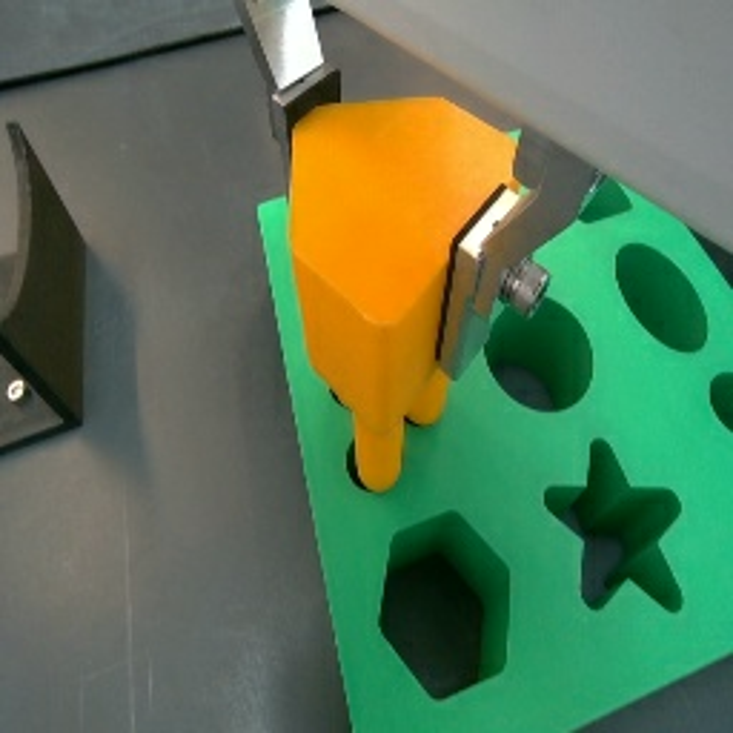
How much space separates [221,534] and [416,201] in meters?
0.17

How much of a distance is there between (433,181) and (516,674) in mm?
132

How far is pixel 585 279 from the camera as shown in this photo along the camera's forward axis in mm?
233

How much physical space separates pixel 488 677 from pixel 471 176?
0.495 feet

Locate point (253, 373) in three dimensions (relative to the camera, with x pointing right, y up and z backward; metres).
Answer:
(-0.064, -0.003, -0.272)

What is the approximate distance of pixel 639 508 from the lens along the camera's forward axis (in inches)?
7.86

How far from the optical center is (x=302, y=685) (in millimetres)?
203

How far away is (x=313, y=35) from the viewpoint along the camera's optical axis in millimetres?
138

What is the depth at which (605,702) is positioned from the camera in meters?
0.15

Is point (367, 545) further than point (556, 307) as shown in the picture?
No

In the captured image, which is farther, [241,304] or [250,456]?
[241,304]

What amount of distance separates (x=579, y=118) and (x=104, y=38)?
477 millimetres

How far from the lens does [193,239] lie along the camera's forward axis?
1.047 feet

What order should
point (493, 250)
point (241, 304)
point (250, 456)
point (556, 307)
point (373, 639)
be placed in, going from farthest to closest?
1. point (241, 304)
2. point (250, 456)
3. point (556, 307)
4. point (373, 639)
5. point (493, 250)

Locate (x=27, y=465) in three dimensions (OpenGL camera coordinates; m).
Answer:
(-0.188, -0.042, -0.251)

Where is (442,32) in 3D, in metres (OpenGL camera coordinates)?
(0.014, 0.043, -0.076)

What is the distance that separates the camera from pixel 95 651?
21.1 centimetres

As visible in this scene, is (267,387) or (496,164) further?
(267,387)

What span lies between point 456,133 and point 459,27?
0.197ft

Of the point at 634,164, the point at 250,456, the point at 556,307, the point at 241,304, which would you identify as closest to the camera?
the point at 634,164

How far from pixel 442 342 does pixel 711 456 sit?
147 mm

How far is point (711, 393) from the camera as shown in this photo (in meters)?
0.22

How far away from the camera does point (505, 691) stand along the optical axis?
0.515 ft
